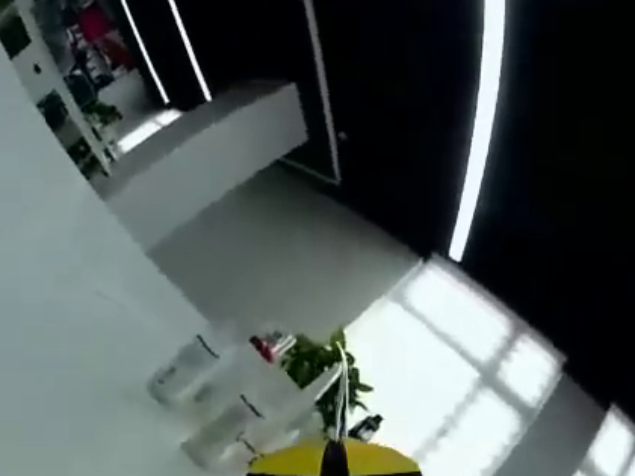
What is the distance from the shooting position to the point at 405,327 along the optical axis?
2577mm

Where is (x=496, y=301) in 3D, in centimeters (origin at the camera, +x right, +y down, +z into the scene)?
(164.3, 52.8, 256.4)

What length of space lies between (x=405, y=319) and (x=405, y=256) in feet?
2.17

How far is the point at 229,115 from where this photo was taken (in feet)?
8.52

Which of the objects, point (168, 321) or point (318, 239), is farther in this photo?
point (318, 239)

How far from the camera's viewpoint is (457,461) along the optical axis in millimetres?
1784

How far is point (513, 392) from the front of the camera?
2049 mm

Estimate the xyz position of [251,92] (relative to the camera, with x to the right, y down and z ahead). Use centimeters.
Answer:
(-63.4, -143.4, 285.6)

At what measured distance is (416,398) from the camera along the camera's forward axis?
2.18 metres

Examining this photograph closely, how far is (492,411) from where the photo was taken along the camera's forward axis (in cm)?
198.4

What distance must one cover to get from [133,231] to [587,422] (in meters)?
4.32

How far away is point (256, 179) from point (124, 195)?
201.6 cm

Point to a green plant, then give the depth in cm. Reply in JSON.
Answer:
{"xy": [315, 361], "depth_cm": 99.6}

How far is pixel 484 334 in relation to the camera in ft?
7.96

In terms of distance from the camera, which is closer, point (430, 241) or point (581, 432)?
point (581, 432)

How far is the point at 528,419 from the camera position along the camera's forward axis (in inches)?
73.35

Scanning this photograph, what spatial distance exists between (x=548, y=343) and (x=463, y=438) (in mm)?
1179

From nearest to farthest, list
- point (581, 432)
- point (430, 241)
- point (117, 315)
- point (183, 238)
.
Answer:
point (117, 315), point (581, 432), point (430, 241), point (183, 238)
